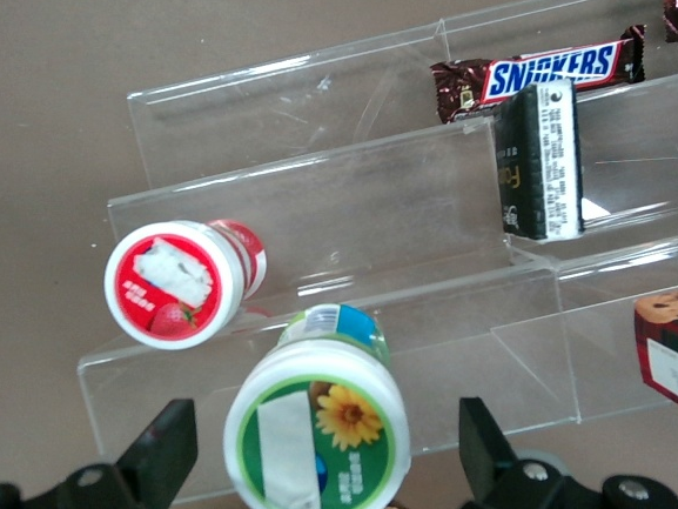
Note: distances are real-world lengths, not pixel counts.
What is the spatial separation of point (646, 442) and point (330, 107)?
0.375 meters

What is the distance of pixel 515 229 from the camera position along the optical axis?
240 millimetres

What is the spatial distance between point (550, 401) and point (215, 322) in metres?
0.162

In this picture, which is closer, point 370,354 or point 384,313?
point 370,354

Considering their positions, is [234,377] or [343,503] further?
[234,377]

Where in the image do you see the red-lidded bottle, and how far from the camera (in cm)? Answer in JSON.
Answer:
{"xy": [178, 282], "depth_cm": 19.1}

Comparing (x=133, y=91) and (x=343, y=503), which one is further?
(x=133, y=91)

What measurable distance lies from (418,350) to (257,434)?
108mm

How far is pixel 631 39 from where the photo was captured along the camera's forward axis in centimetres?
28.7

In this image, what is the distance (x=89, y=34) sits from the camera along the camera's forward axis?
13.86 inches

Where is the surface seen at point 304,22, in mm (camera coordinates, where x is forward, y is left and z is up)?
(344, 26, 177)

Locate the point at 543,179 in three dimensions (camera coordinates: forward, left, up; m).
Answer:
(0.209, -0.096, 0.036)

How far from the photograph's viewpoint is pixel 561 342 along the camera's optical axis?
8.38 inches

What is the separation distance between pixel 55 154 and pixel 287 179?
8.38 inches

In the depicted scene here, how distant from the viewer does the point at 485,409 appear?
0.125m

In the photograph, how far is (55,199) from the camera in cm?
36.6

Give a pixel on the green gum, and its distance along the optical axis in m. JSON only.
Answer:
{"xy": [317, 435], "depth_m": 0.129}

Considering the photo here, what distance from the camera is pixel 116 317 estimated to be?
0.635 ft

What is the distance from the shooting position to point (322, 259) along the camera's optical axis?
0.322 meters
